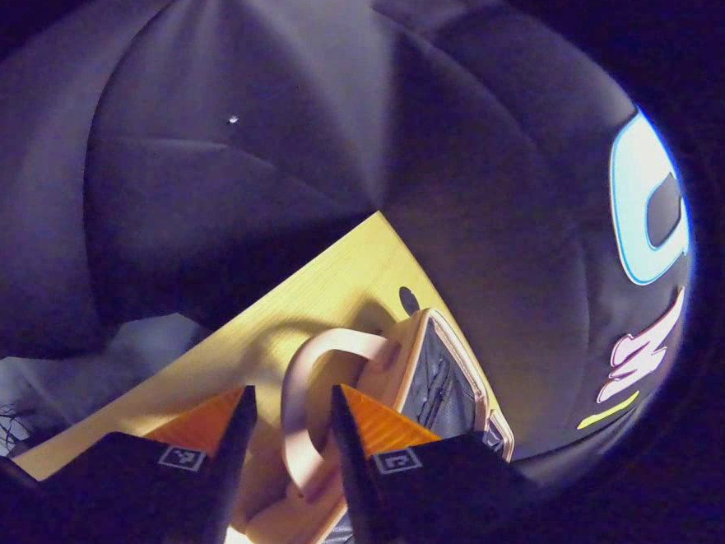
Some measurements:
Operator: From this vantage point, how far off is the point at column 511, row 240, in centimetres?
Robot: 35.5 centimetres
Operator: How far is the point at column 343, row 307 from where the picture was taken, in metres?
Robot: 0.262 metres
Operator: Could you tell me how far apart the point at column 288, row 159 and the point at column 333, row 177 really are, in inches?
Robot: 3.2 inches
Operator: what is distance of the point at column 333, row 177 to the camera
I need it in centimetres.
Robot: 39.3 centimetres
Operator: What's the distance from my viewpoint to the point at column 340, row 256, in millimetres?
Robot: 306 millimetres
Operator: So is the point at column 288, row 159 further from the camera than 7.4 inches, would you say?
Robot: yes
